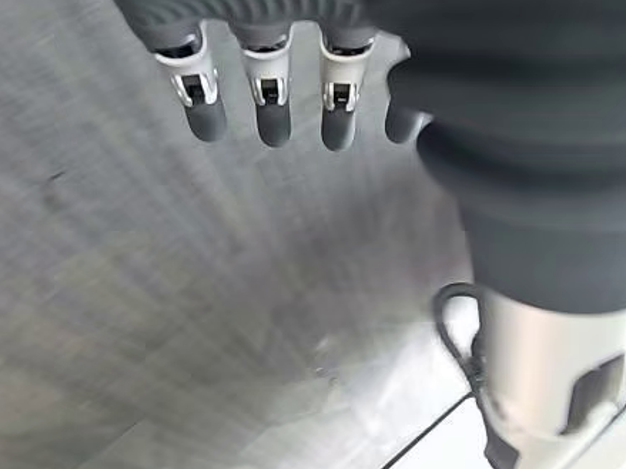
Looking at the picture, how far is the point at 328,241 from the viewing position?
120.6cm

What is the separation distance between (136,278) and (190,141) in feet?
1.047

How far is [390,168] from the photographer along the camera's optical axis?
1.149 meters

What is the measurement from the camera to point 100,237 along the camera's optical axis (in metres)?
0.809

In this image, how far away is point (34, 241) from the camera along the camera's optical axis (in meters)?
0.745

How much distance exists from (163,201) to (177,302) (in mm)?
295

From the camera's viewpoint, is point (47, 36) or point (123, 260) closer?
point (47, 36)

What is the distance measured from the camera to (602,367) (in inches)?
2.74

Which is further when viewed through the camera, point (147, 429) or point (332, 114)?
point (147, 429)

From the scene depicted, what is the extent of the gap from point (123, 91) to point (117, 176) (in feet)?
0.478

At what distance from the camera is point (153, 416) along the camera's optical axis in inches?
50.05

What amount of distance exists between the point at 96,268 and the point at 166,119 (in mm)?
320

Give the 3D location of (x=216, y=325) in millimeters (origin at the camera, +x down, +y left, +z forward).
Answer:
(236, 253, 1168)

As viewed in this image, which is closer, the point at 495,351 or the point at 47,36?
the point at 495,351

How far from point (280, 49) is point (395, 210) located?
3.837 ft

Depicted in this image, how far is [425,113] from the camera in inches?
2.59

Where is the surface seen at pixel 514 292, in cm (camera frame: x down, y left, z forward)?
(0.9, -3.2, 6.9)

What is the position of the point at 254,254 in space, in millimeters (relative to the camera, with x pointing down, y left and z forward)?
(47, 142, 1071)

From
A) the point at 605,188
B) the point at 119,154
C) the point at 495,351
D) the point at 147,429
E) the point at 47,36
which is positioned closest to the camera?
the point at 605,188

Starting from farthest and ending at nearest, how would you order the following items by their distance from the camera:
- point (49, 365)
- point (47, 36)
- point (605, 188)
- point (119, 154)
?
point (49, 365) → point (119, 154) → point (47, 36) → point (605, 188)

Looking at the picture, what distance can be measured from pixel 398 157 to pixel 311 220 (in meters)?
0.281

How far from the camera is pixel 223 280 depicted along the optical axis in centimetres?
106.8

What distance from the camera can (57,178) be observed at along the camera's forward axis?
0.702 m
